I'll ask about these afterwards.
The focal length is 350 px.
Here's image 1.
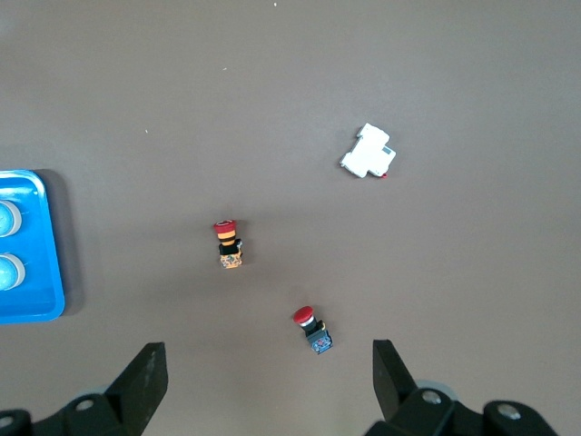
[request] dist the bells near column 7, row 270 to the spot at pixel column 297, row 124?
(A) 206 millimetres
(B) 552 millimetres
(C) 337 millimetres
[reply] B
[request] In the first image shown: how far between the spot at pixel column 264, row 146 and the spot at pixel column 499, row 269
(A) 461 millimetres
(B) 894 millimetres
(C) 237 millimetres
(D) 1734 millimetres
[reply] A
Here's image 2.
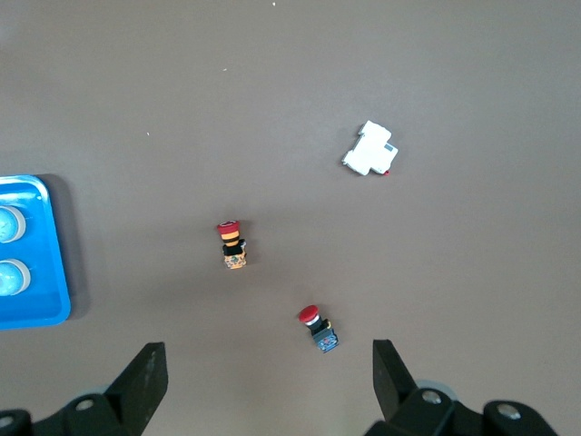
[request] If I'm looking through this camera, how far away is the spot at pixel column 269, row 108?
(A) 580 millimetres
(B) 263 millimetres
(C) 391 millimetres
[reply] A
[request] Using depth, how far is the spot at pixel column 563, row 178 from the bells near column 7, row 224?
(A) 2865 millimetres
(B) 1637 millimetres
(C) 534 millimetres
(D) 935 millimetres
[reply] D
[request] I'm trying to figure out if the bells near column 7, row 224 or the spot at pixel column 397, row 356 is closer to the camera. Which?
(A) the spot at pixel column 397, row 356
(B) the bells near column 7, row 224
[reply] A
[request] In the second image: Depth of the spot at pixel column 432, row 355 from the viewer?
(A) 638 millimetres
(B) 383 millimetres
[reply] A
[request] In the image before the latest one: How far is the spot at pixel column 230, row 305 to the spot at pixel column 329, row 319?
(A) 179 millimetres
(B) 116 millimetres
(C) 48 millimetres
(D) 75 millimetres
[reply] A
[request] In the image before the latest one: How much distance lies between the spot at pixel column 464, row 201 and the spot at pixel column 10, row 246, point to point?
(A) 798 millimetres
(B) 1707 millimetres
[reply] A
